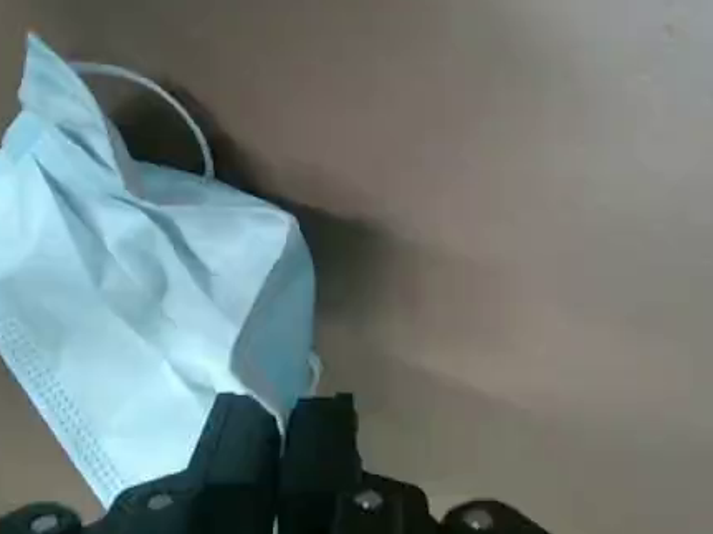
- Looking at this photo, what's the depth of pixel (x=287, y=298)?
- About 0.167 m.
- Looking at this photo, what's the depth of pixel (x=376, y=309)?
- About 0.205 m.
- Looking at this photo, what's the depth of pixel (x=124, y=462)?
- About 0.215 m.
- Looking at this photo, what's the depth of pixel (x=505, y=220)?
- About 0.183 m.
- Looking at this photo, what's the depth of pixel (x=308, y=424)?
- About 0.134 m.
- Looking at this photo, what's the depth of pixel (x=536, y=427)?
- About 0.217 m.
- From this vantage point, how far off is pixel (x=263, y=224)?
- About 0.168 m.
